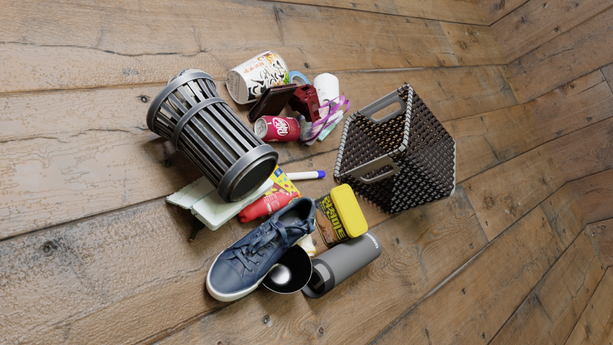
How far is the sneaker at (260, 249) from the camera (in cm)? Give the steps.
Edge pixels: (208, 293), (315, 213)
Physical size across the line of sight ≈ 27.3 cm
Size in the image = √((315 - 208)² + (293 - 213)²) = 134 px
Focal length ≈ 440 px
Distance = focal length · physical size / size in the image = 440 · 27.3 / 134 = 89.6 cm
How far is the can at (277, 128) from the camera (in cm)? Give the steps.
Edge pixels: (253, 128), (300, 129)
Physical size across the line of sight ≈ 12.0 cm
Size in the image = √((300 - 253)² + (129 - 128)²) = 47 px
Distance = focal length · physical size / size in the image = 440 · 12.0 / 47 = 112.3 cm
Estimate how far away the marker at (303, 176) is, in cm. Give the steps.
Edge pixels: (286, 177), (325, 173)
Physical size across the line of sight ≈ 10.2 cm
Size in the image = √((325 - 286)² + (177 - 173)²) = 39 px
Distance = focal length · physical size / size in the image = 440 · 10.2 / 39 = 115.1 cm
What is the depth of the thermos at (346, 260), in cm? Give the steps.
Edge pixels: (302, 290), (378, 237)
Physical size across the line of sight ≈ 22.8 cm
Size in the image = √((378 - 302)² + (290 - 237)²) = 93 px
Distance = focal length · physical size / size in the image = 440 · 22.8 / 93 = 107.9 cm
